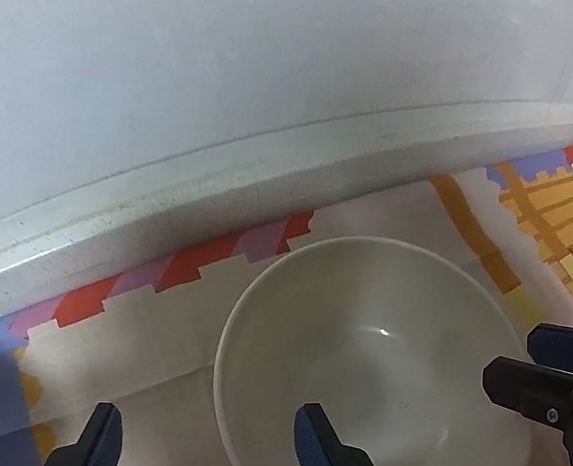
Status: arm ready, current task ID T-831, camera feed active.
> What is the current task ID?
The current task ID is T-831.
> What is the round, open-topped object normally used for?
Holding food or drink
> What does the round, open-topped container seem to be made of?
Smooth plastic or ceramic
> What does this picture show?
A plain whitish bowl or cup sits on a colourfully patterned surface beside a pale wall or panel with a ledge, with dark gripper fingers at the bottom and right edges.
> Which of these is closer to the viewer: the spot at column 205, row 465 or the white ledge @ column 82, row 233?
The spot at column 205, row 465
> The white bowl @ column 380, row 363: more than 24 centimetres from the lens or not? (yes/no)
No
